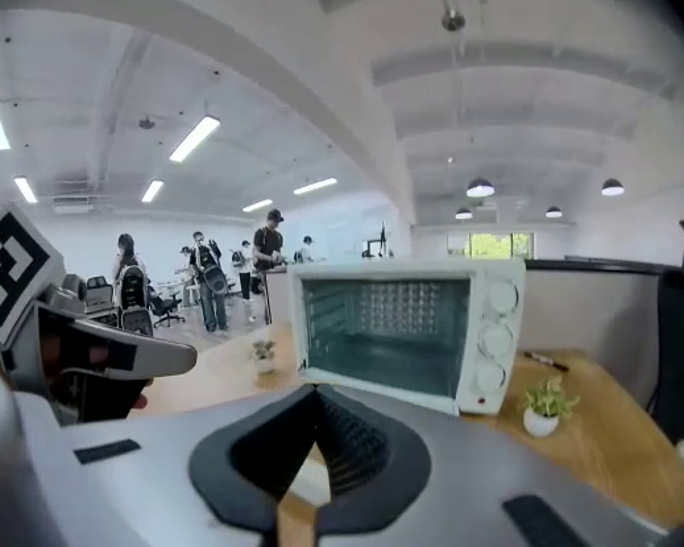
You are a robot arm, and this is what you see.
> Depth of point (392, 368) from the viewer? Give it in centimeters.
about 41 centimeters
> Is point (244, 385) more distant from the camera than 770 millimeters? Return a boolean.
false
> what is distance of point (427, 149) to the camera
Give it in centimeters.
about 368 centimeters
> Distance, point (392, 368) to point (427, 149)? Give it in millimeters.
about 4598 millimeters
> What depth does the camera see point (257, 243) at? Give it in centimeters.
about 253 centimeters
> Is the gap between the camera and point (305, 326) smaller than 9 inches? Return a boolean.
false
